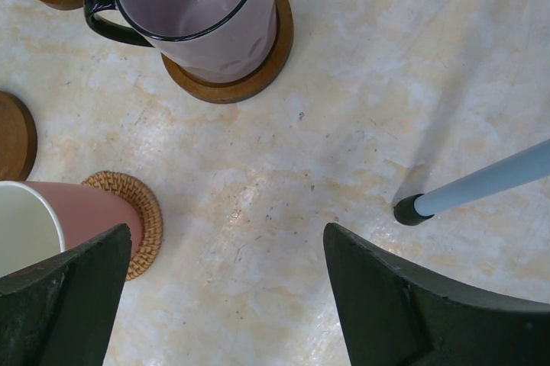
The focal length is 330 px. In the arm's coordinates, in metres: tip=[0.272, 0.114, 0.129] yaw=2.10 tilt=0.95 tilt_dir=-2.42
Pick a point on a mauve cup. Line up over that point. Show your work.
Mauve cup: at (214, 34)
Going straight down, the gripper lands at: (265, 220)
Offset right in the image ≈ -0.014 m
Offset up in the image ≈ 0.103 m
Image right, in the arm's axes = (cos(yaw), sin(yaw)) = (cos(2.10), sin(2.10)) = (-0.505, 0.863)
Image up, in the arm's axes = (-sin(yaw), cos(yaw)) = (-0.863, -0.505)
Move = offset right * image right + offset up * image up = -0.014 * (-0.505, 0.863) + 0.103 * (-0.863, -0.505) = (-0.082, -0.064) m
Target = tip + move = (0.272, 0.114) + (-0.082, -0.064) = (0.190, 0.050) m
Length of the move = sqrt((-0.082)^2 + (-0.064)^2) = 0.104 m
Lined up before the move (within 0.02 m)? 0.104 >= 0.02, so no
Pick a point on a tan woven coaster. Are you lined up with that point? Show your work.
Tan woven coaster: at (119, 183)
Going straight down, the gripper lands at: (265, 220)
Offset right in the image ≈ -0.128 m
Offset up in the image ≈ 0.030 m
Image right, in the arm's axes = (cos(yaw), sin(yaw)) = (cos(2.10), sin(2.10)) = (-0.505, 0.863)
Image up, in the arm's axes = (-sin(yaw), cos(yaw)) = (-0.863, -0.505)
Move = offset right * image right + offset up * image up = -0.128 * (-0.505, 0.863) + 0.030 * (-0.863, -0.505) = (0.039, -0.126) m
Target = tip + move = (0.272, 0.114) + (0.039, -0.126) = (0.311, -0.012) m
Length of the move = sqrt(0.039^2 + (-0.126)^2) = 0.132 m
Lined up (within 0.02 m)? 0.132 >= 0.02, so no
